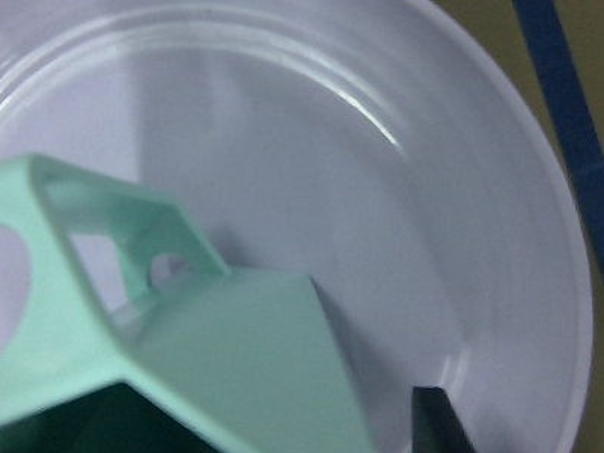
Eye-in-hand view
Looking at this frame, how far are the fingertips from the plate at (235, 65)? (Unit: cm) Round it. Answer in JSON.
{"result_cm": 10}
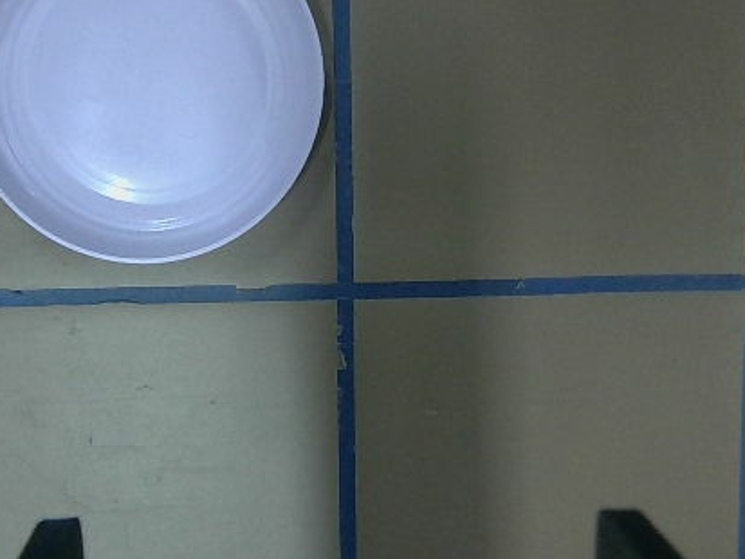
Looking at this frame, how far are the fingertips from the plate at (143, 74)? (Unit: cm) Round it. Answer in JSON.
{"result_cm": 36}
